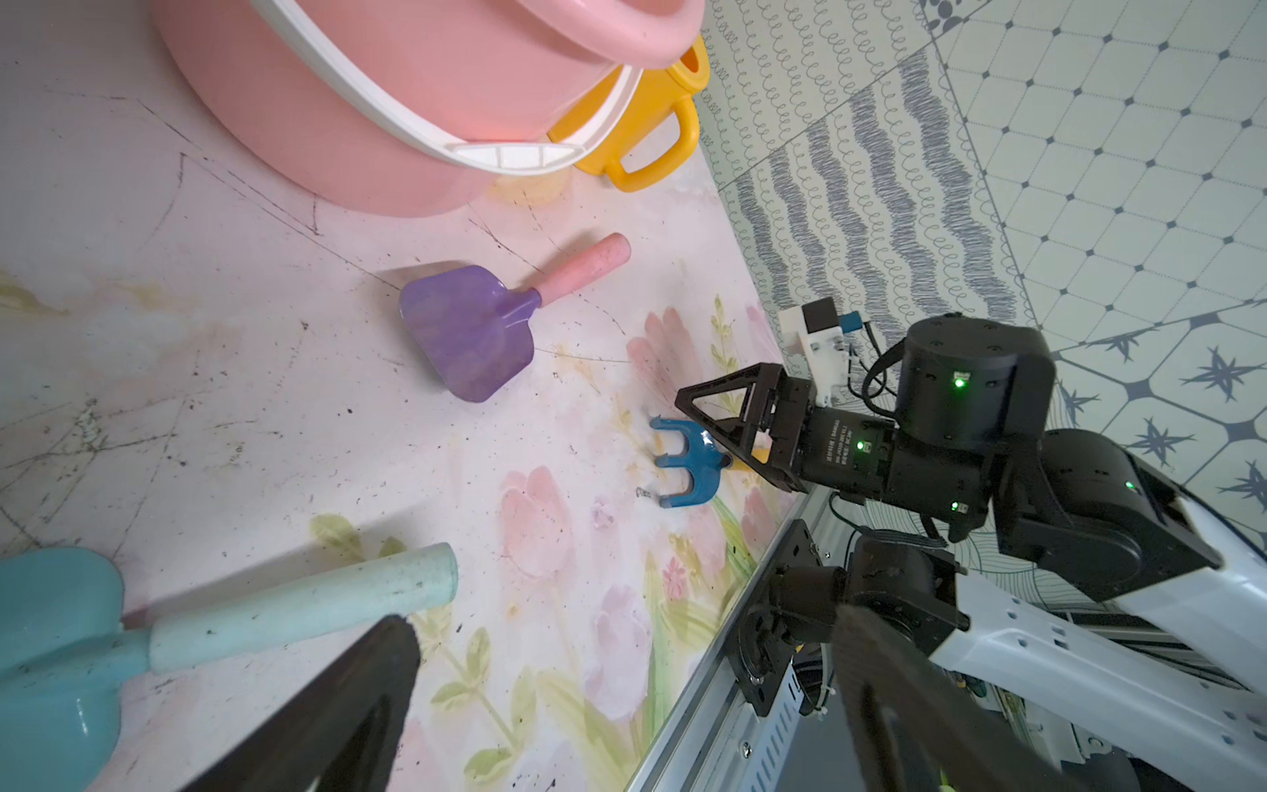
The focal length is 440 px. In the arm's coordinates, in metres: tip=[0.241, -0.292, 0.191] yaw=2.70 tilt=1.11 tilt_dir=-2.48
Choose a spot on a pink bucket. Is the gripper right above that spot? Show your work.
Pink bucket: pixel (477, 70)
Spot straight below the gripper: (377, 626)
Gap right in the image ≈ -0.046 m (measured in the arm's xy plane; from this camera angle, the point appears right of the landing spot)
Gap up in the image ≈ 0.174 m
Image right, in the arm's axes = (cos(yaw), sin(yaw)) = (cos(2.70), sin(2.70)) = (-0.904, 0.427)
Image up, in the arm's axes = (-sin(yaw), cos(yaw)) = (-0.427, -0.904)
Move = gap right × image right + gap up × image up = -0.046 × (-0.904, 0.427) + 0.174 × (-0.427, -0.904) = (-0.033, -0.177) m
Goal = tip + move = (0.241, -0.292) + (-0.033, -0.177) = (0.208, -0.469) m
Distance to move = √((-0.033)² + (-0.177)²) = 0.180 m
Lined up (within 0.02 m)? 0.180 ≥ 0.02, so no
